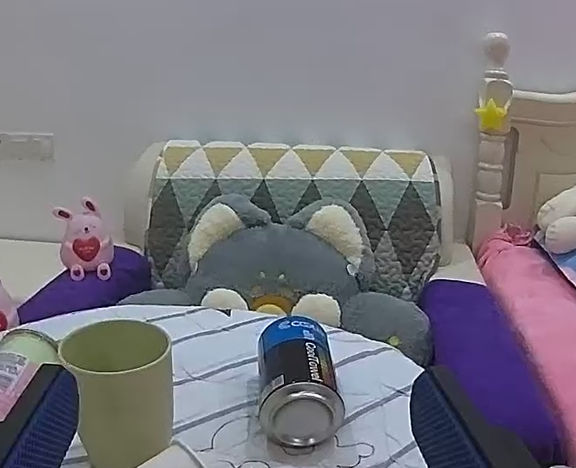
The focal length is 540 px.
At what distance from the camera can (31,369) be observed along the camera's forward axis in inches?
15.04

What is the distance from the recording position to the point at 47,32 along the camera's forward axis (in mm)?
1314

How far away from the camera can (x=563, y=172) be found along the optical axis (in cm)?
124.8

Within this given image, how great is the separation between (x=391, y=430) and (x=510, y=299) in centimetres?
70.6

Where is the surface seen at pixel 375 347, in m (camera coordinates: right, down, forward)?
(0.093, 0.119, 0.554)

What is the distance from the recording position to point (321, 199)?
1.184m

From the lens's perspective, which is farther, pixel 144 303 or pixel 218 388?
pixel 144 303

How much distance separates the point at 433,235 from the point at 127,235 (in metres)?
0.713

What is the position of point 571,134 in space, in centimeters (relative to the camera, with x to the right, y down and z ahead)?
(72.3, -24.9, 121.3)

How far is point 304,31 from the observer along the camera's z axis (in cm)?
124.3

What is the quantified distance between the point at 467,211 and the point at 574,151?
1.085 ft

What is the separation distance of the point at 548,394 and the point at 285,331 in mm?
515

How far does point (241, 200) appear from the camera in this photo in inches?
45.62

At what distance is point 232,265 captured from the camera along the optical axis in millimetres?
1073

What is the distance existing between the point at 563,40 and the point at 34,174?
4.963 ft

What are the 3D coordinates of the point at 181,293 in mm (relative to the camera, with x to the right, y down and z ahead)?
(-218, 123, 1083)

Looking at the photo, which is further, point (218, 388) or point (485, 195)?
point (485, 195)

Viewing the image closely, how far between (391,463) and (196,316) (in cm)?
30.4

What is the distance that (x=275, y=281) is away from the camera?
104.7 centimetres

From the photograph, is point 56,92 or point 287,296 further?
point 56,92

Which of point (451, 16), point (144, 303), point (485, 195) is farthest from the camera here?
point (485, 195)

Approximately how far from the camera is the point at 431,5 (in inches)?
46.57

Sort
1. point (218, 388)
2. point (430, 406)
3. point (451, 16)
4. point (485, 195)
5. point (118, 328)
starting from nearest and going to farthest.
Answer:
point (430, 406)
point (118, 328)
point (218, 388)
point (451, 16)
point (485, 195)
